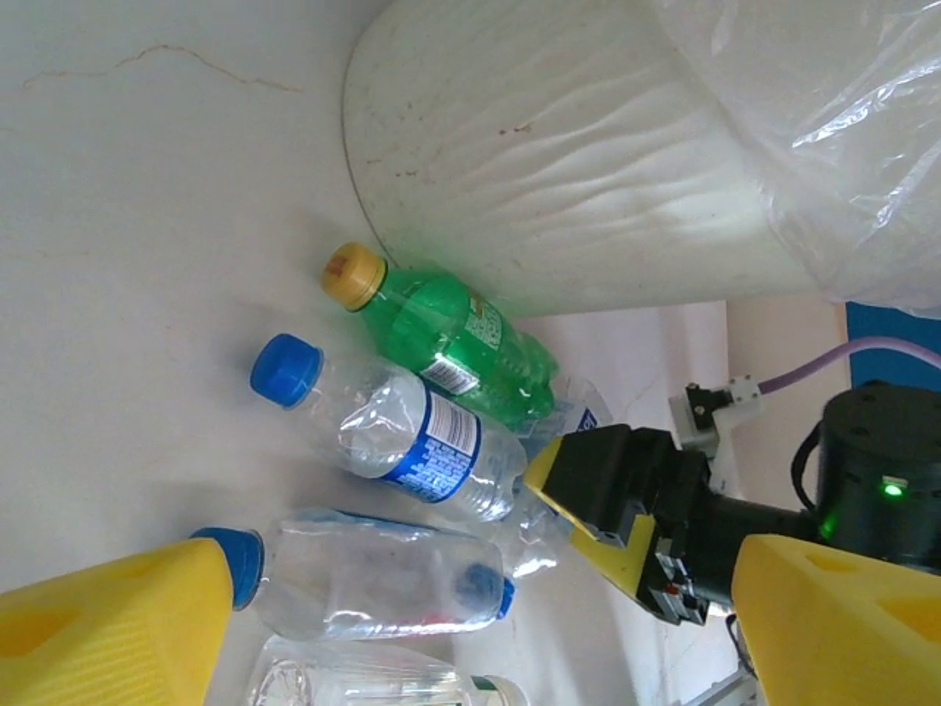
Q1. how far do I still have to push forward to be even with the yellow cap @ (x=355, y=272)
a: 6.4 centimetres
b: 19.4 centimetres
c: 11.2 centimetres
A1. b: 19.4 centimetres

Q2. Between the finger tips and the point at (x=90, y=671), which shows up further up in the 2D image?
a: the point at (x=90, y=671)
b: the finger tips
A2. b: the finger tips

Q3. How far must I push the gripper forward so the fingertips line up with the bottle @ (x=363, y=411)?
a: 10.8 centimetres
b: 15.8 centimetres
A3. b: 15.8 centimetres

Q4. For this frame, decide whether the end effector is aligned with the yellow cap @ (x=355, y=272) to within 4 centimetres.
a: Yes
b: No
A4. b: No

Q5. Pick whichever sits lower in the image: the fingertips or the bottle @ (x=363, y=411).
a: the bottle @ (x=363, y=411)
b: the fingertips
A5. b: the fingertips

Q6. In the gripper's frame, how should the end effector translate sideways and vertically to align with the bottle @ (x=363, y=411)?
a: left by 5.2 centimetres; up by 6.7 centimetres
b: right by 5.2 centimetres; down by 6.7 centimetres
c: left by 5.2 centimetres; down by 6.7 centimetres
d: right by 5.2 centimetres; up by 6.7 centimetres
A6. c: left by 5.2 centimetres; down by 6.7 centimetres

